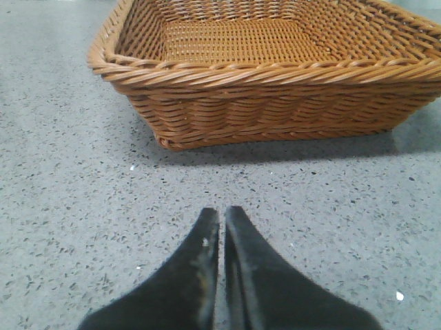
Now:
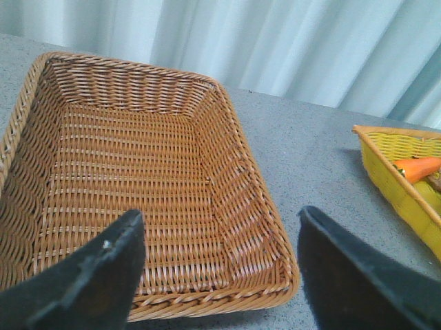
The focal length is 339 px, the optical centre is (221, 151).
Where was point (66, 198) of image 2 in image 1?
hidden
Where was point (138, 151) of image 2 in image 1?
[245, 41]
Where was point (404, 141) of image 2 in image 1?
out of view
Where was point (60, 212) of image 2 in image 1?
hidden
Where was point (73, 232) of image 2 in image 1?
hidden
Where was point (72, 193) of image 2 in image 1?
hidden
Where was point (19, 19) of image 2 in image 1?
out of view
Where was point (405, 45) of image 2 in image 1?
out of view
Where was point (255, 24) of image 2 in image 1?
out of view
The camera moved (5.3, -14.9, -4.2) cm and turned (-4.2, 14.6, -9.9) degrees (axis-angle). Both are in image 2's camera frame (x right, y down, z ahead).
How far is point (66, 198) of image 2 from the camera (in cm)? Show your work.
Same point in image 1: hidden, so can't triangulate
Estimated depth ≈ 32.4 cm
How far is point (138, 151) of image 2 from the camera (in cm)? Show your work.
Same point in image 1: (245, 41)
Lens distortion: small
Without the rotation = (245, 41) rotated by (4.2, -14.6, 9.9) degrees = (179, 10)
Disparity in y = 10 - 151 = -141 px
Pixels from centre = 10 - 151 = -141 px
Depth = (focal length · move down - pixels from centre · move ahead) / disparity = (339 · (-14.9) - (-141) · (-4.2)) / (-141) = (-5051.1 - 592.2) / (-141) = -5643.3 / (-141) = 40.0 cm
